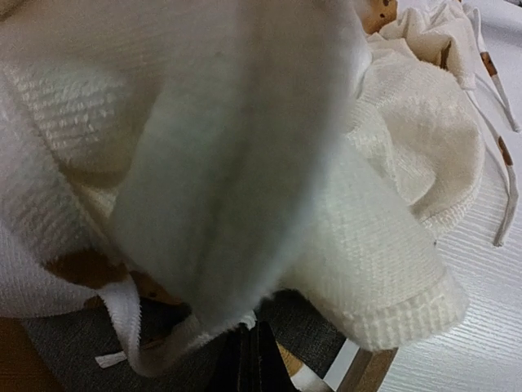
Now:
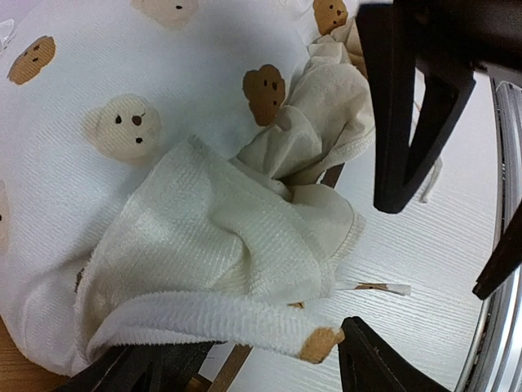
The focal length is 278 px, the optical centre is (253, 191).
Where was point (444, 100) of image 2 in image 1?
moved
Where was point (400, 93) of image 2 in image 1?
moved
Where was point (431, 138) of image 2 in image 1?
moved
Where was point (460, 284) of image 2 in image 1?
out of view
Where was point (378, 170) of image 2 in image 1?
moved
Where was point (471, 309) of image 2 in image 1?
out of view
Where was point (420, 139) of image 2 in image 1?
moved
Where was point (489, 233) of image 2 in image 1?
out of view
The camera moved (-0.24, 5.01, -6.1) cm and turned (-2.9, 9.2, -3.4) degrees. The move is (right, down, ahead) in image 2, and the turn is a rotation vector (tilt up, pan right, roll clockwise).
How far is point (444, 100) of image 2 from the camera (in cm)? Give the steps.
Match in image 1: it moved, so can't triangulate
Depth by eye ≈ 9.3 cm
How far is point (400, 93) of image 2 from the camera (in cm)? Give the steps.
Match in image 1: it moved, so can't triangulate
Depth by eye ≈ 7.9 cm
